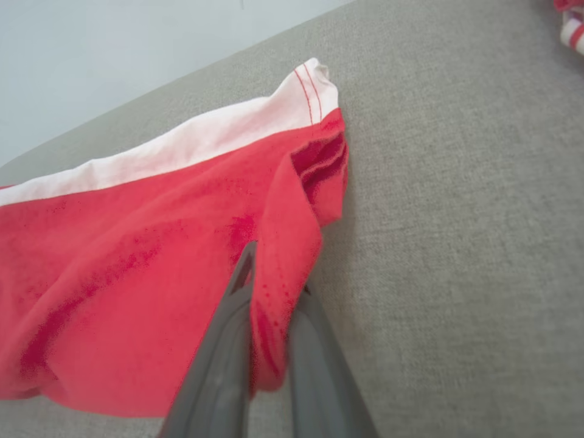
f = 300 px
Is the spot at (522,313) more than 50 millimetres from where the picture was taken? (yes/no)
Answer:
Yes
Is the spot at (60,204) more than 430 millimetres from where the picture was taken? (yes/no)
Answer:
No
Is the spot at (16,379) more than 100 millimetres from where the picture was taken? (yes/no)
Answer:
Yes
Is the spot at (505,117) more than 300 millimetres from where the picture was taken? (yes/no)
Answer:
No
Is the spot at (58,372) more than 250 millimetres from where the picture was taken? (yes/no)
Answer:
No
